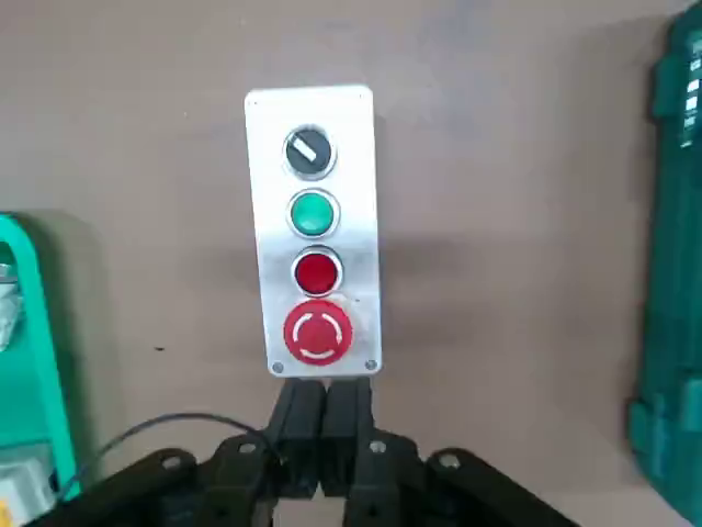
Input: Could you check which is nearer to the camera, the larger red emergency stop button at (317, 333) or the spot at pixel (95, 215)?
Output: The larger red emergency stop button at (317, 333).
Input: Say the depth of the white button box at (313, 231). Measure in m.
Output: Estimated at 0.235 m.
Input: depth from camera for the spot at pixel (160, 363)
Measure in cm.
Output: The depth is 33.7 cm.
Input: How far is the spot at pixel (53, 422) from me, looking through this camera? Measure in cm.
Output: It's about 32.3 cm away.
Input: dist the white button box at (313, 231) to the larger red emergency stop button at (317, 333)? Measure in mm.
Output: Approximately 57 mm.
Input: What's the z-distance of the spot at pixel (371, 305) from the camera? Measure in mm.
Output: 253 mm or so.
